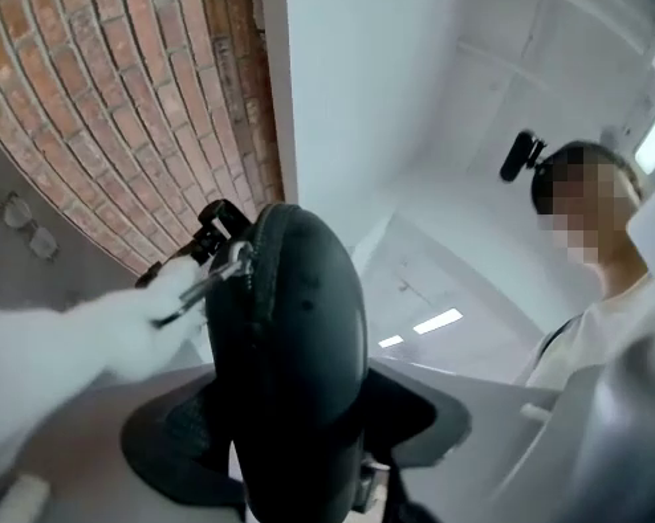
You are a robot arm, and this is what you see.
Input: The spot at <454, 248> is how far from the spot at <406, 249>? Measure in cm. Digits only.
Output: 153.5
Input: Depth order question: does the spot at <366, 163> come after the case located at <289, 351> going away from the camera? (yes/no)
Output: Yes.
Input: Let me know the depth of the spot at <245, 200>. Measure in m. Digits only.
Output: 0.741
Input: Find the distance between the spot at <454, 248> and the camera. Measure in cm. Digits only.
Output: 133.8
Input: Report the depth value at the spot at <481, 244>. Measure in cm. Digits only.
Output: 137.3
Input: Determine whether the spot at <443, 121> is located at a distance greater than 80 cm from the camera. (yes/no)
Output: Yes.
